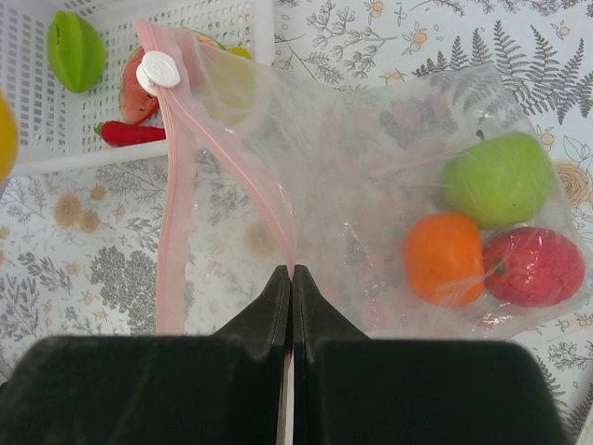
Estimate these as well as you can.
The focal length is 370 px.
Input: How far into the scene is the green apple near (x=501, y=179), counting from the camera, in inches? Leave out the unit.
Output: 11.2
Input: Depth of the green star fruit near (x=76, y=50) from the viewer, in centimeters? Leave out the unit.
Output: 43.9
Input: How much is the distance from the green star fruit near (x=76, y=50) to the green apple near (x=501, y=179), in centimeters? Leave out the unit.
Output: 48.4
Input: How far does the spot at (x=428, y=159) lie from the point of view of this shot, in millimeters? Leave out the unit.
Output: 355
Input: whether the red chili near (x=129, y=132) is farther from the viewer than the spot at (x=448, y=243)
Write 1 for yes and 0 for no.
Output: 1
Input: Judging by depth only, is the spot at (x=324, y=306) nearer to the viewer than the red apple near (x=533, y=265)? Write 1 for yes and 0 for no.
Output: 1
